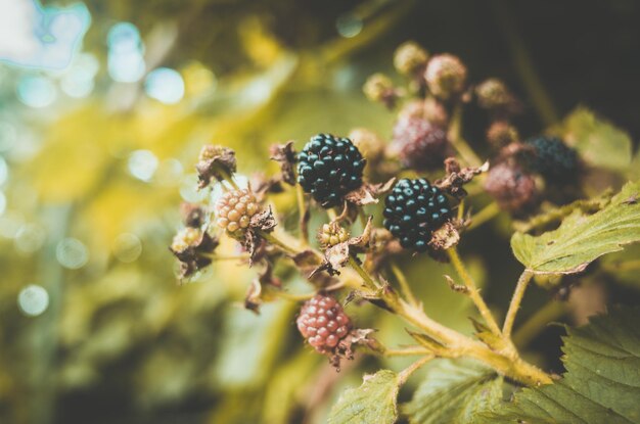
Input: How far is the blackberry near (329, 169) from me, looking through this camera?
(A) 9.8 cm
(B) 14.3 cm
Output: B
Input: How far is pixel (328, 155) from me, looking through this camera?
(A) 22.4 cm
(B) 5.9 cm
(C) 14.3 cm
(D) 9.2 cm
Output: C
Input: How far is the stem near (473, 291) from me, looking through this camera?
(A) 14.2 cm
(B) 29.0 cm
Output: A
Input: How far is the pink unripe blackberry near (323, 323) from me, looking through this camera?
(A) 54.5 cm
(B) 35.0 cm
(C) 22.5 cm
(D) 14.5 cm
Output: D
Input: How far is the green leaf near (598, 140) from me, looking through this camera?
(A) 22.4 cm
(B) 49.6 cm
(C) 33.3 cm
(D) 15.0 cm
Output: A
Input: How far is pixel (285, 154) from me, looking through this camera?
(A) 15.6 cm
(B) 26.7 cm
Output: A
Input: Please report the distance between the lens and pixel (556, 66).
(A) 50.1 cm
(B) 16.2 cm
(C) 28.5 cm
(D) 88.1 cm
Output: C
